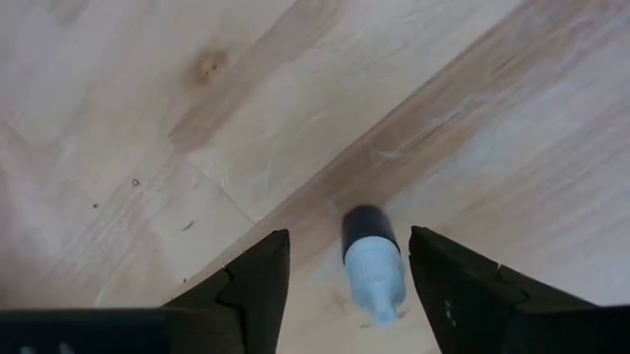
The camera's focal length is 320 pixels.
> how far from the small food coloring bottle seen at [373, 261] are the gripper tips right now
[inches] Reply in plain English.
The Euclidean distance from the gripper fingertips to the small food coloring bottle seen at [373, 261] is 0.7 in.
